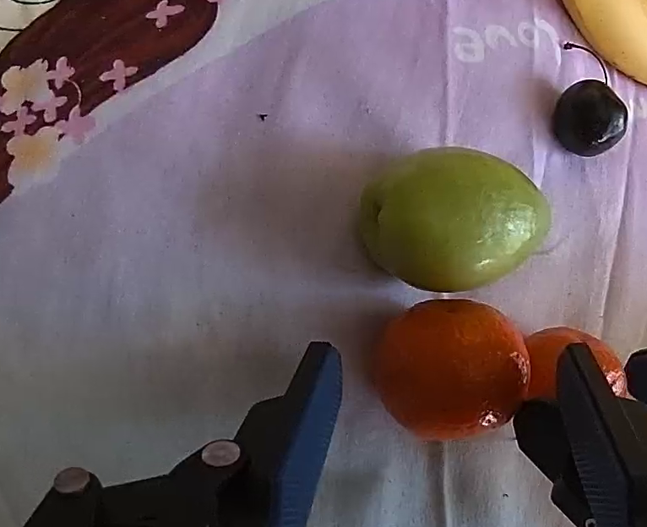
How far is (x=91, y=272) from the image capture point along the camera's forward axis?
12.6 cm

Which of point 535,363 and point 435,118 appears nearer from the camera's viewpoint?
point 535,363

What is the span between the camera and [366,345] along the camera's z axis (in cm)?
14.1

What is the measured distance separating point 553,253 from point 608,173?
47 millimetres

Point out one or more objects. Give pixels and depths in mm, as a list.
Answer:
- dark cherry [589,120]: 160 mm
- green fruit [453,219]: 121 mm

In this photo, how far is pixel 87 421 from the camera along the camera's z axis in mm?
119

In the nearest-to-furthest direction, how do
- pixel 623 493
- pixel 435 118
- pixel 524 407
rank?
pixel 623 493 < pixel 524 407 < pixel 435 118

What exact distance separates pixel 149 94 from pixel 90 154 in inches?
0.92

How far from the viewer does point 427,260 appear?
4.89 inches

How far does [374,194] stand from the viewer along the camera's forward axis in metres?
0.13

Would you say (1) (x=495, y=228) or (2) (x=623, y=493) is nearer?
(2) (x=623, y=493)

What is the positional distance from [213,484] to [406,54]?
138 mm

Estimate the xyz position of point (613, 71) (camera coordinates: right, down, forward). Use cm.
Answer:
(12.5, -8.5, 19.0)

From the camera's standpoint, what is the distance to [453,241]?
122 mm

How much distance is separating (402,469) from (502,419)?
3.3 cm

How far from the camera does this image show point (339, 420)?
0.447ft

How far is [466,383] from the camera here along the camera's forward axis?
12.0 cm

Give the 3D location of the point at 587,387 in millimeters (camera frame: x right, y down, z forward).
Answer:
(53, 27, 94)
